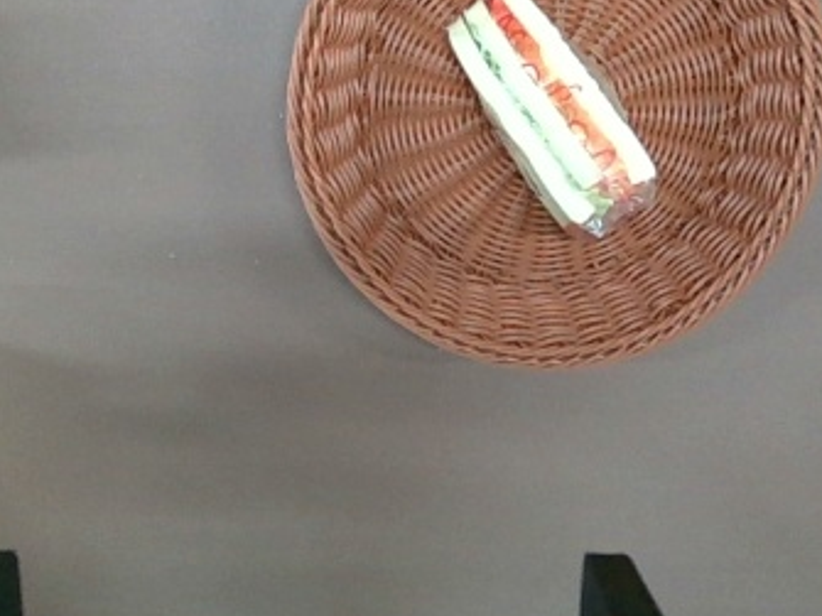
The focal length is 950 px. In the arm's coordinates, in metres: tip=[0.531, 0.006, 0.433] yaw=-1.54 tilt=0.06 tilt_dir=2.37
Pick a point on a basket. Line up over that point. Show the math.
Basket: at (398, 236)
Spot straight below the gripper: (384, 207)
Gap right in the image ≈ 0.007 m
Gap up in the image ≈ -0.017 m
Image right, in the arm's axes = (cos(yaw), sin(yaw)) = (cos(-1.54), sin(-1.54)) = (0.031, -1.000)
Image up, in the arm's axes = (-sin(yaw), cos(yaw)) = (1.000, 0.031)
Move = gap right × image right + gap up × image up = 0.007 × (0.031, -1.000) + (-0.017) × (1.000, 0.031) = (-0.017, -0.008) m
New position = tip + move = (0.531, 0.006) + (-0.017, -0.008) = (0.514, -0.002) m
Distance to move = √((-0.017)² + (-0.008)²) = 0.019 m
Lined up to begin with (within 0.02 m)? 0.019 < 0.02, so yes
